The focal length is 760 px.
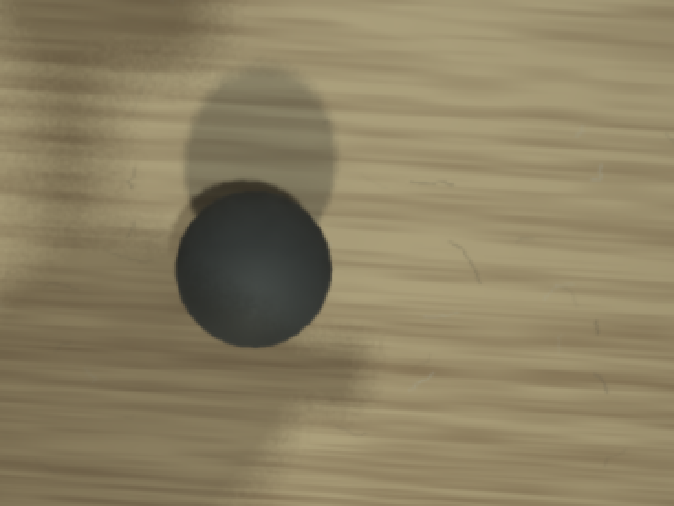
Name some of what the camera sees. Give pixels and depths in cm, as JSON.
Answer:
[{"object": "ball", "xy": [253, 268], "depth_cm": 17.4}]

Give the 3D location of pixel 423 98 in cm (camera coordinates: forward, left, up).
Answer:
(19.6, -2.2, 4.0)

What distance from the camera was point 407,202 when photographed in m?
0.21

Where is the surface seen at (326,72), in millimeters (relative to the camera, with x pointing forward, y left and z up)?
(191, 3, 46)

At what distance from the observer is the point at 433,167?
20.6cm

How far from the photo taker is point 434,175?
207 mm

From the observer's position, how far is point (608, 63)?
0.20 metres

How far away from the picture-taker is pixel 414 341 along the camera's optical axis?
233 millimetres

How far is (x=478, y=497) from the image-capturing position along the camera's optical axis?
0.27 meters

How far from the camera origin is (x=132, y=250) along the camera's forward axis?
21.1 centimetres

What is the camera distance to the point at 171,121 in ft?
0.64
